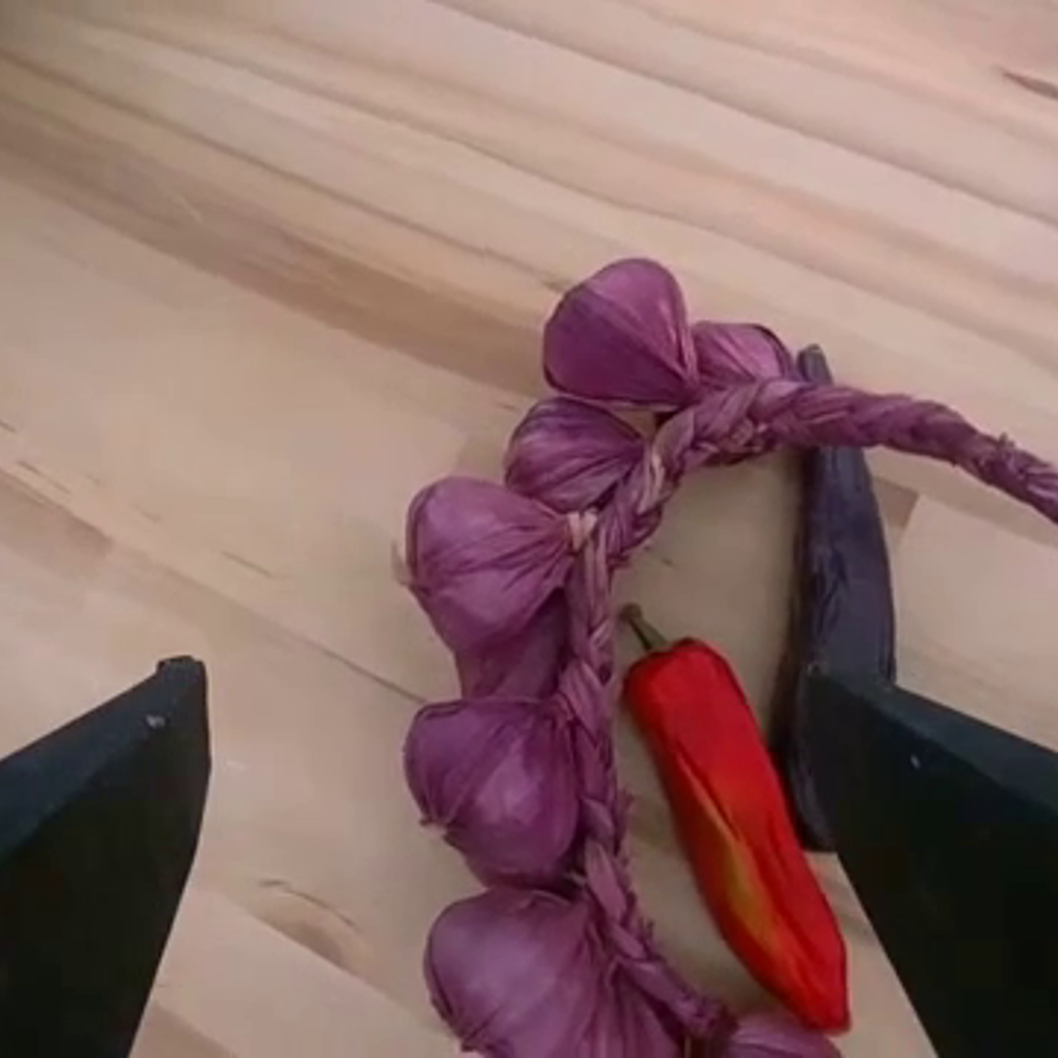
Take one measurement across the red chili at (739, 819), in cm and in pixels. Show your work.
True size ~ 3.4 cm
Edges: (682, 843), (786, 800)
Size in pixels = sqrt((786 - 682)**2 + (843 - 800)**2) = 113 px
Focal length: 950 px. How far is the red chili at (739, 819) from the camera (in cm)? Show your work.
Depth = focal length * true size / size in pixels = 950 * 3.4 / 113 = 28.6 cm
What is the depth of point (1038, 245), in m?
0.344
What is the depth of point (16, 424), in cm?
37.8
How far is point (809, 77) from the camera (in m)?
0.369
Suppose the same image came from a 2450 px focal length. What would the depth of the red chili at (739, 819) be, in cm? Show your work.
Depth = focal length * true size / size in pixels = 2450 * 3.4 / 113 = 73.7 cm
